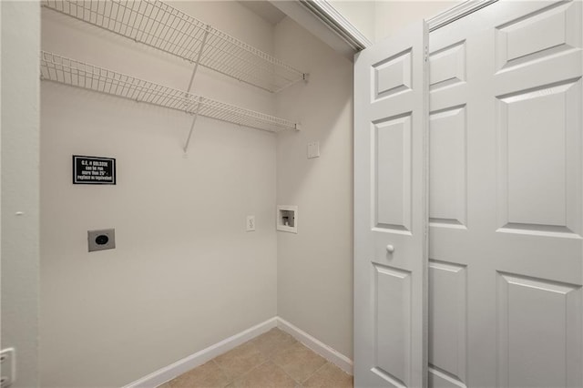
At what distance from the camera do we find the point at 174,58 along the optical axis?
1518mm

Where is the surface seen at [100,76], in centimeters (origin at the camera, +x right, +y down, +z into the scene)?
(-97, -59, 120)

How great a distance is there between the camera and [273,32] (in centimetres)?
208

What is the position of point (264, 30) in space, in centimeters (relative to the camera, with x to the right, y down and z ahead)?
(-23, -140, 202)

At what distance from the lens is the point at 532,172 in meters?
0.94

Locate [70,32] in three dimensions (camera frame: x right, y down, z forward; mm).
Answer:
(-1109, -812, 1186)

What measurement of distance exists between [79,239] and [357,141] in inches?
61.9

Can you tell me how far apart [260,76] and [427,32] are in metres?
1.22

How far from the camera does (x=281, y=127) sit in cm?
197

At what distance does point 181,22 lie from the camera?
1458mm

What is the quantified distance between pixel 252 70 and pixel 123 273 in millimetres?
1657

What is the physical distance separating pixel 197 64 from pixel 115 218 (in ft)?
3.21

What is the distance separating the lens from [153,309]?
1.46m

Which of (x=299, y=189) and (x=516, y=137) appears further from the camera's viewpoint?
(x=299, y=189)

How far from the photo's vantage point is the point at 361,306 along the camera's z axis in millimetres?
1360

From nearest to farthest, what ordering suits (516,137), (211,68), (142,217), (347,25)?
(516,137) → (347,25) → (142,217) → (211,68)

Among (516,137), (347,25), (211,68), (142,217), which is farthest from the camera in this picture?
(211,68)

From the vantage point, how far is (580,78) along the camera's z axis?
851 mm

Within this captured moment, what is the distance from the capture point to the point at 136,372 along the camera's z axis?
139 centimetres

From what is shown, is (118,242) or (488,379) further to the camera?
(118,242)

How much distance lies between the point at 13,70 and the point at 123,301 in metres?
1.34

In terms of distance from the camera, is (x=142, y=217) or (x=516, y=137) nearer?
(x=516, y=137)

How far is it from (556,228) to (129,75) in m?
2.15
